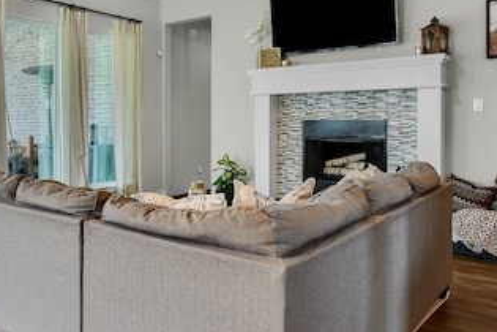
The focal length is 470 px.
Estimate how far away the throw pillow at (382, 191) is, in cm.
215.6
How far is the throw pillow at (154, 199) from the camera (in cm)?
214.6
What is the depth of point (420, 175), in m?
2.598
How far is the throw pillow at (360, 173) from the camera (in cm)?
255.0
